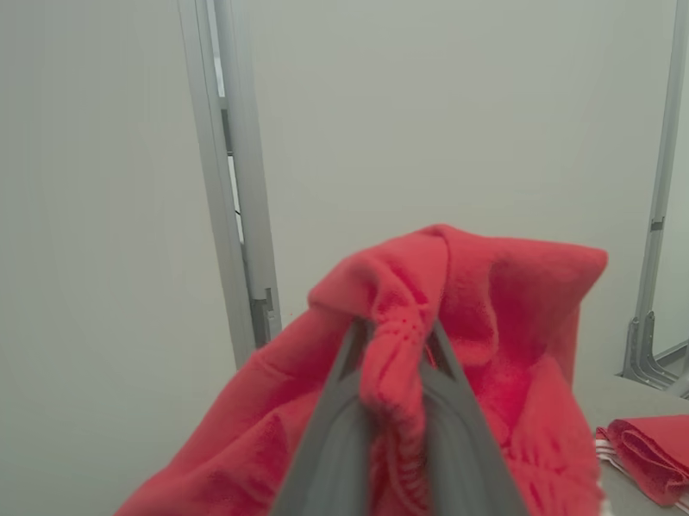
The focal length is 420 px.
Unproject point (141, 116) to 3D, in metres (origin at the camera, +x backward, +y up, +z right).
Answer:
(-0.509, 0.156, -0.222)

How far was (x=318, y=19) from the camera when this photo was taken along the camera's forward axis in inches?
22.58

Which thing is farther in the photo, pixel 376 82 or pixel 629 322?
pixel 629 322

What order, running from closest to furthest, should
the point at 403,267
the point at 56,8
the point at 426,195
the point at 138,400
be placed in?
the point at 403,267 → the point at 56,8 → the point at 138,400 → the point at 426,195

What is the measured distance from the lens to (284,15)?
0.557 meters

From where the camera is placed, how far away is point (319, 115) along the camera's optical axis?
597mm

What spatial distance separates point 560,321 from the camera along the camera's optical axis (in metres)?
0.111

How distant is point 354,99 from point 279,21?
131 mm

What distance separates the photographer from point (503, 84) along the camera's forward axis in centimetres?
71.1

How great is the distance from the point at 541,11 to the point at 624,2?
0.250 m

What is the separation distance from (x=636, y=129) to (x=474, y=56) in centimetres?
48.7

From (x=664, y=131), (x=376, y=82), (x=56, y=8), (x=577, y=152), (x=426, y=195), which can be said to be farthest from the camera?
(x=664, y=131)

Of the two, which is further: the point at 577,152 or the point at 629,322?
the point at 629,322

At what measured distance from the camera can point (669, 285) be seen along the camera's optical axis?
98.9cm

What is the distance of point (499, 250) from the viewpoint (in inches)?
4.38

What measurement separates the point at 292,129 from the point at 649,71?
82.7cm

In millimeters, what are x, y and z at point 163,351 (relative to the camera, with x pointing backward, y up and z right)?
(-556, -119, -225)

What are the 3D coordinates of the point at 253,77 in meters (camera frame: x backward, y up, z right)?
(-0.556, 0.223, -0.110)

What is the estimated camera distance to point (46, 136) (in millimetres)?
473

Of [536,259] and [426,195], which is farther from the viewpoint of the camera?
[426,195]

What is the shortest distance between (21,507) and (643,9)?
1332 mm

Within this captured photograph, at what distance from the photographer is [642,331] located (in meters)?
0.998

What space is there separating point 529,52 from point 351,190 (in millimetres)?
416
